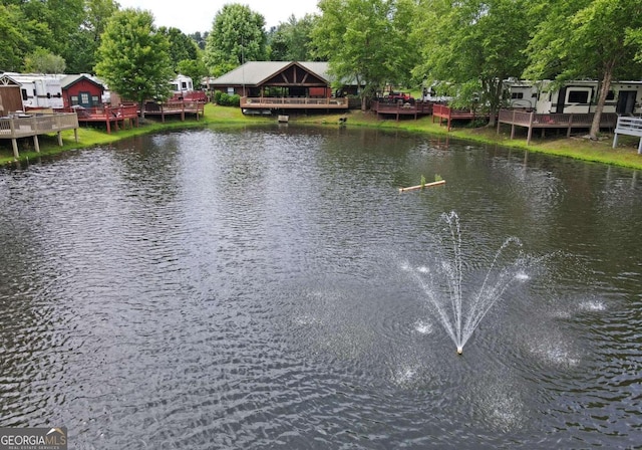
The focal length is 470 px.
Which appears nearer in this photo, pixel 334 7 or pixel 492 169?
pixel 492 169

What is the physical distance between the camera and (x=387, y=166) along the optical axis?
111ft

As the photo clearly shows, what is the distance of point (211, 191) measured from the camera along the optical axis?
1041 inches

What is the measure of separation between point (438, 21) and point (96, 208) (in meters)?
39.6

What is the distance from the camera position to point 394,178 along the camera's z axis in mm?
30109

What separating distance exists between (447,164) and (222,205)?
18.3 m

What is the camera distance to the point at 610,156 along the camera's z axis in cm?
3416

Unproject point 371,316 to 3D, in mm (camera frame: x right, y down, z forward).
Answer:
(1433, 2596, 13250)

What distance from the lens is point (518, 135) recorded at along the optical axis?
44.3 meters

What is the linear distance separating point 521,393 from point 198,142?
39.9 meters

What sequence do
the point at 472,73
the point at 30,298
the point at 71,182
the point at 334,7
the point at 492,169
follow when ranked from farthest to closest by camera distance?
the point at 334,7, the point at 472,73, the point at 492,169, the point at 71,182, the point at 30,298

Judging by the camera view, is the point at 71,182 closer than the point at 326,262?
No

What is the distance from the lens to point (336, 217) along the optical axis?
2194 centimetres

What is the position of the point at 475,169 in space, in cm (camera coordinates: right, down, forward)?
(1088, -391, 3288)

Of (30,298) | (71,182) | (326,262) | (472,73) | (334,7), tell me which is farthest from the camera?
(334,7)

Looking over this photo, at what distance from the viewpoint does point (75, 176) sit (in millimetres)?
29219

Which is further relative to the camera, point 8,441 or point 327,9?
point 327,9

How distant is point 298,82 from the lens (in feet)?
218

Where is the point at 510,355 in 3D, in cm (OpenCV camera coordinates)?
(469, 322, 1161)

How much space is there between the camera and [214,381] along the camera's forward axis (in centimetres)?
1064

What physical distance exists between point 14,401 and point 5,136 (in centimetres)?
2857

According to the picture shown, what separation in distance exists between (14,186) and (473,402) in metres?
26.8

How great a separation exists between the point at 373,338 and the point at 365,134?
42.5 meters
